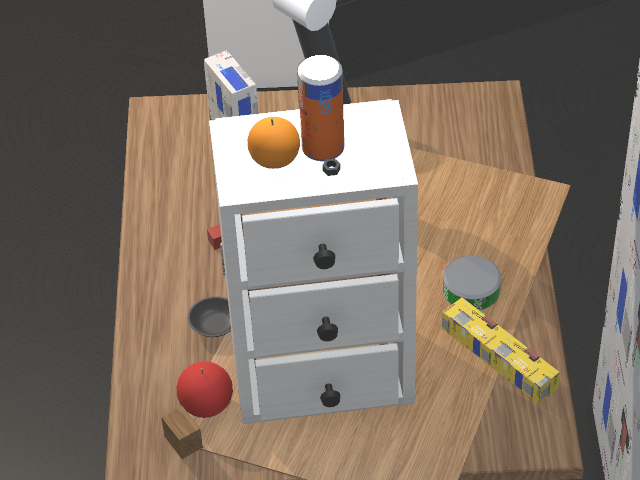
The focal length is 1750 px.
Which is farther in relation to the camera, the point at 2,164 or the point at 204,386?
the point at 2,164

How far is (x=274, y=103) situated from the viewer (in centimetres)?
287.8

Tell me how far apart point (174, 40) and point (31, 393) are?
1.14 meters

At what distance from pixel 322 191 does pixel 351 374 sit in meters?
0.34

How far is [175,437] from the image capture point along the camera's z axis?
236.8 cm

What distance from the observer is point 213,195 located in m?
2.74

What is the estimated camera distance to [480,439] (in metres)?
2.40

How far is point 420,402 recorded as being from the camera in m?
2.44

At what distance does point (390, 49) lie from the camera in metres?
4.35

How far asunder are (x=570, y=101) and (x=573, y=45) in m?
0.21

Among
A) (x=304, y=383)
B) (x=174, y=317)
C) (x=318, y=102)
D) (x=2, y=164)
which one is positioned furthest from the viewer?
(x=2, y=164)

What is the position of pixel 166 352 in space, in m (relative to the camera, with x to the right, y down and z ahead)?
(-0.222, 0.163, 2.523)

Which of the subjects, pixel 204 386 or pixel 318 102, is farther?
pixel 204 386

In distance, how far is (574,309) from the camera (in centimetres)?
375.2

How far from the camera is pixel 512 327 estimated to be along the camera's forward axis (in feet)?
8.31

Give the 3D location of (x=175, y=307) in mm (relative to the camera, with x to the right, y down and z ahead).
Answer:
(-214, 100, 2581)

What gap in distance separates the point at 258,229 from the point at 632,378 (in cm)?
117.6
